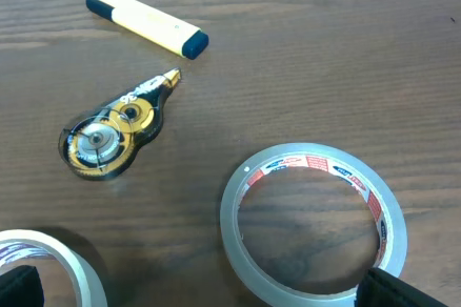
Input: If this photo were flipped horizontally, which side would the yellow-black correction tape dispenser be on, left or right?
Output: Right.
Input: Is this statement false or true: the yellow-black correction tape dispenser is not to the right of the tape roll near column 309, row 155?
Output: True.
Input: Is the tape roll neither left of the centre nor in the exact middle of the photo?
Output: Yes.
